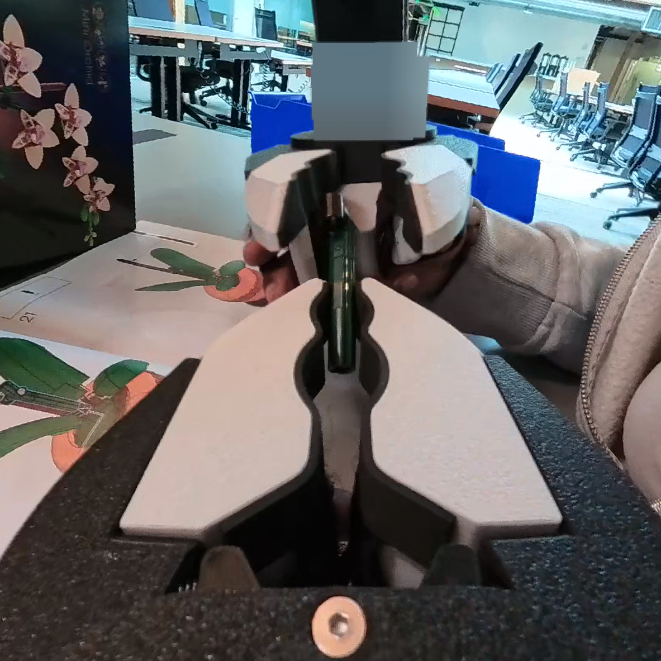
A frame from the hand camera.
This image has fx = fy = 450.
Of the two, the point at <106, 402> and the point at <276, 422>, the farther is the point at <106, 402>.
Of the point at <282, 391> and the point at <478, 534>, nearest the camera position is the point at <478, 534>.
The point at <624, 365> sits 22.1 centimetres from the camera.
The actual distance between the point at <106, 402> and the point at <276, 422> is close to 15.5 centimetres.
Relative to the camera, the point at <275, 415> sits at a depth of 8.3 centimetres.
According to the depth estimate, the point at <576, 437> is 7.6 centimetres from the camera.
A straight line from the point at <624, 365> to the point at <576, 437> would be 17.8 centimetres long.
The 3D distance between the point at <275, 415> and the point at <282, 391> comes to 0.6 centimetres.
